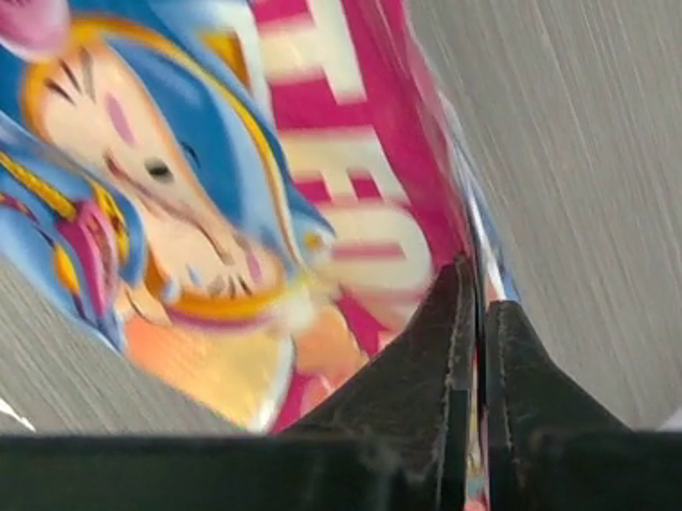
**Question:** how far away is the spot at pixel (267, 218) from the camera in this shot
**Answer:** 6.9 inches

**Question:** Report the point-to-point distance between the spot at pixel (267, 218) and the spot at pixel (206, 101).
**Answer:** 1.1 inches

**Question:** How much distance lies between the spot at pixel (349, 6) and the spot at pixel (663, 375), point to point?
**Answer:** 20.4 inches

**Question:** In this picture, how far from the camera is the spot at pixel (206, 101)?
**Answer:** 6.6 inches

